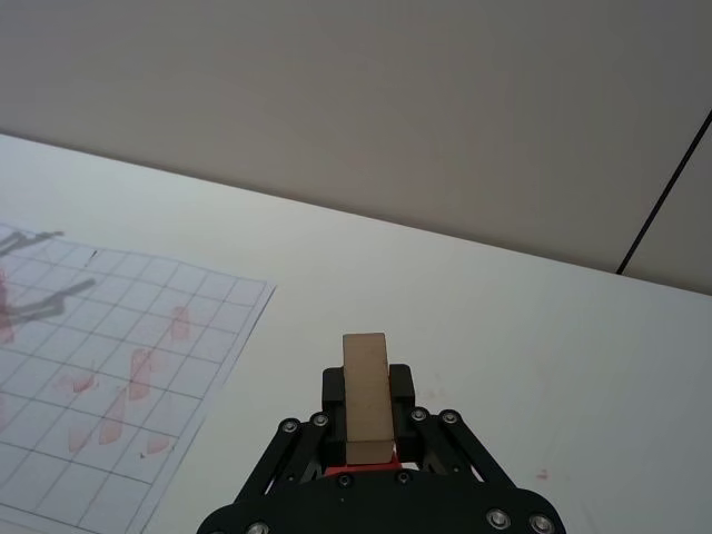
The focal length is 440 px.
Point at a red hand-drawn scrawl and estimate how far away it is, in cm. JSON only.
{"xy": [112, 427], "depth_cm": 28.2}
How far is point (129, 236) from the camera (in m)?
0.40
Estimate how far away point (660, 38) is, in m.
0.32
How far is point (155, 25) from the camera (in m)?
0.41
